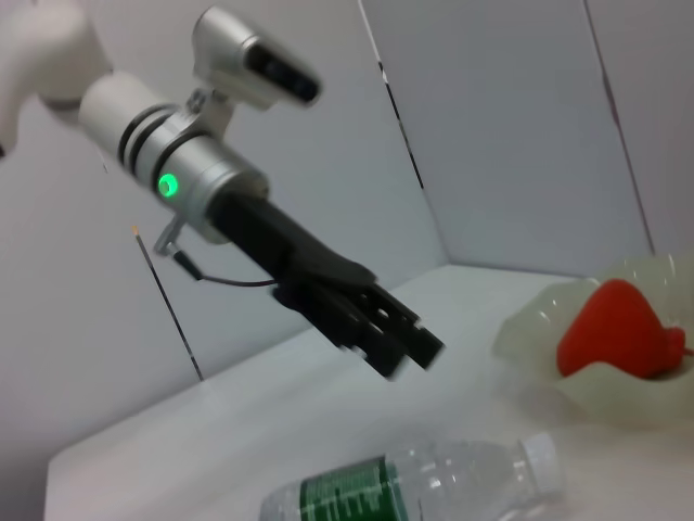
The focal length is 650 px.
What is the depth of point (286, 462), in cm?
56.7
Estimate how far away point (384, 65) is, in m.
0.936
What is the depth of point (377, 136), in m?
0.952
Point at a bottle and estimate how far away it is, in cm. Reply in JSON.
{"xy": [424, 483], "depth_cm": 37.6}
